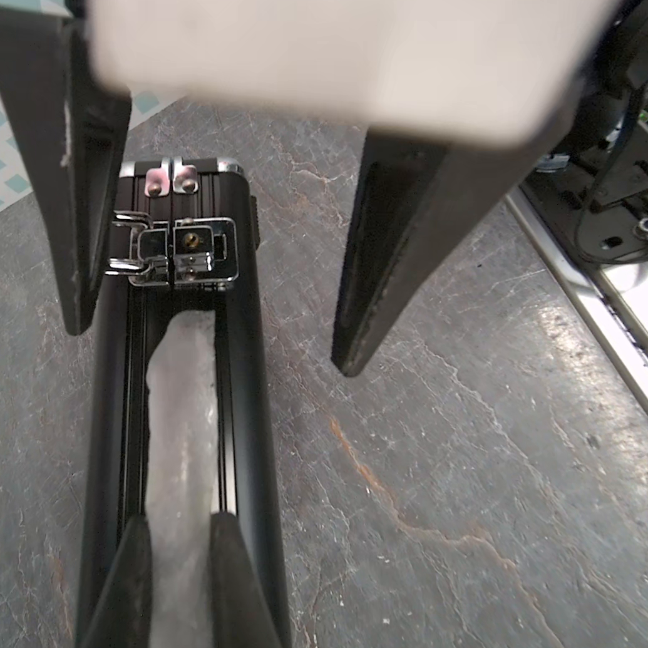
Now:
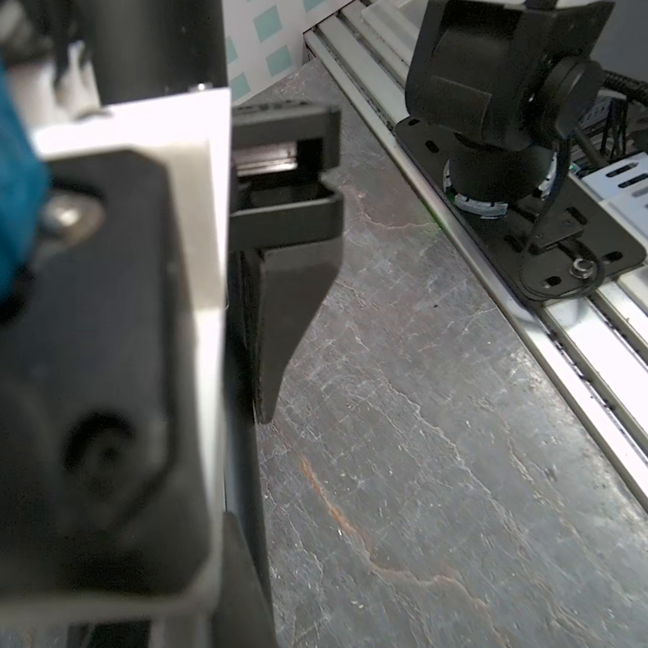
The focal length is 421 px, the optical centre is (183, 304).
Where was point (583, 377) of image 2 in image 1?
[636, 344]
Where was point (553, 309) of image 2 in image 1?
[610, 273]
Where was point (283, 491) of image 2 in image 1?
[310, 448]
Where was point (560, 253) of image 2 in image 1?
[624, 211]
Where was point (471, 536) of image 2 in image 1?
[504, 499]
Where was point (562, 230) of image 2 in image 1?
[629, 186]
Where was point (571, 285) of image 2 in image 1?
[633, 246]
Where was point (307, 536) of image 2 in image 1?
[334, 493]
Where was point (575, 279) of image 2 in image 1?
[638, 240]
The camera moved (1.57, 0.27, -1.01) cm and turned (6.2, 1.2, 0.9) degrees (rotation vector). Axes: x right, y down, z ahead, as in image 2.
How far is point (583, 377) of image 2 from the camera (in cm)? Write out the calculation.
Same point in image 1: (636, 344)
Lens distortion: small
With the camera's turn undone = (636, 344) rotated by (-6.2, -1.2, -0.9) degrees = (625, 382)
Disparity in x = 625 - 583 = 42 px
Pixels from centre = 625 - 183 = 442 px
Depth = (focal length * move right - pixels from centre * move ahead) / disparity = (421 * 1.57 - 442 * (-1.01)) / 42 = (660.97 - (-446.42)) / 42 = 1107.39 / 42 = 26.4 cm
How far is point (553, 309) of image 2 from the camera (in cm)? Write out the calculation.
Same point in image 1: (610, 273)
Lens distortion: small
With the camera's turn undone = (610, 273) rotated by (-6.2, -1.2, -0.9) degrees = (591, 312)
Disparity in x = 591 - 553 = 38 px
Pixels from centre = 591 - 183 = 408 px
Depth = (focal length * move right - pixels from centre * move ahead) / disparity = (421 * 1.57 - 408 * (-1.01)) / 38 = (660.97 - (-412.08)) / 38 = 1073.05 / 38 = 28.2 cm
